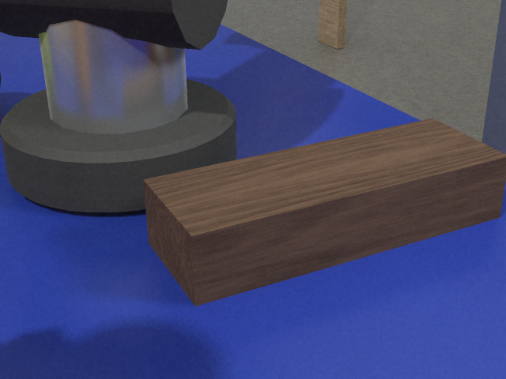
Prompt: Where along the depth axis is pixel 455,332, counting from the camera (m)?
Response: ~0.287 m

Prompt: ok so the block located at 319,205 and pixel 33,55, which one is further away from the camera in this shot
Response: pixel 33,55

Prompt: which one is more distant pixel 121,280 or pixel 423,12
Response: pixel 423,12

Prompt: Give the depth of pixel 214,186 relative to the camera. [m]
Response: ~0.327 m

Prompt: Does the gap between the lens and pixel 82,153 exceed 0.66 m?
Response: no

